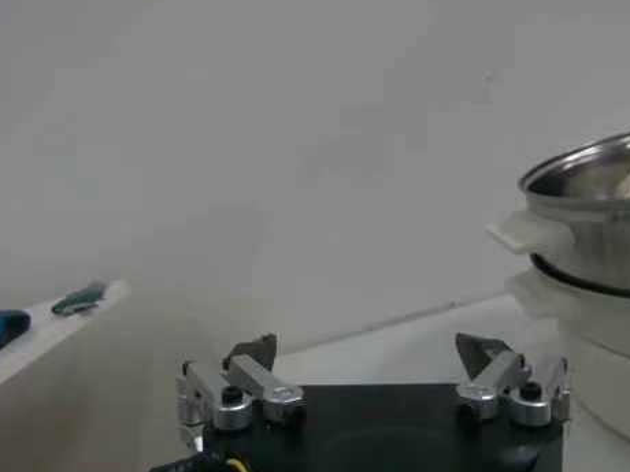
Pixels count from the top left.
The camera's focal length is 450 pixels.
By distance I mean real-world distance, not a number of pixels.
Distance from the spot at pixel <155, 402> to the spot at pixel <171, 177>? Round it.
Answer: ~37cm.
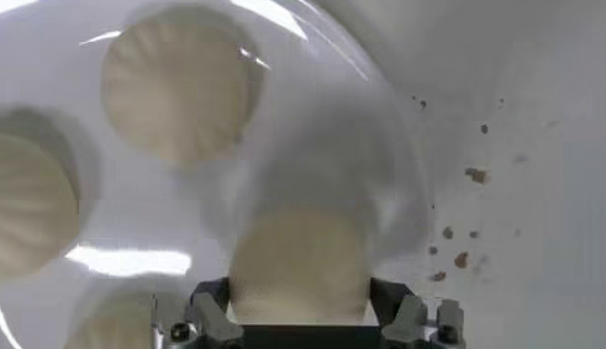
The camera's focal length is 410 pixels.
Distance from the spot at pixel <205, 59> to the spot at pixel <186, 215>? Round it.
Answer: ~9cm.
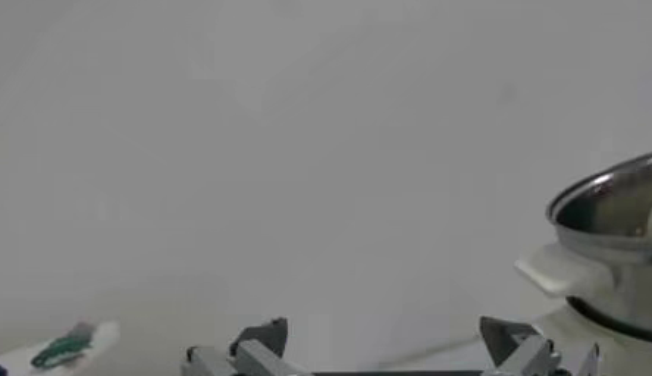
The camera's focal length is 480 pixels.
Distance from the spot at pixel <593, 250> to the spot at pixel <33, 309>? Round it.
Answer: ~67cm.
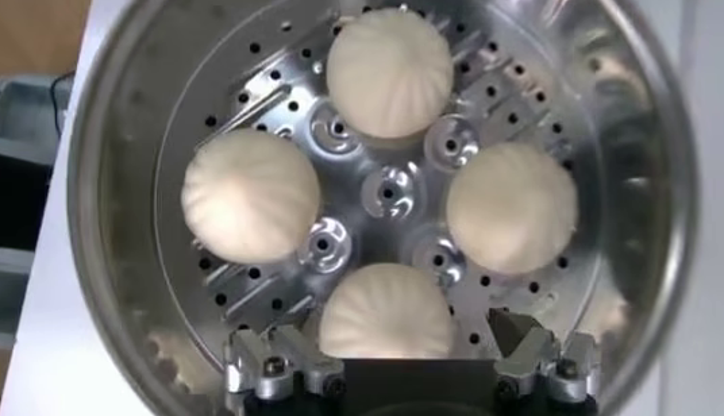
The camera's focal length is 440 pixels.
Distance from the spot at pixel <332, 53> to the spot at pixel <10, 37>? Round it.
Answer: ~140cm.
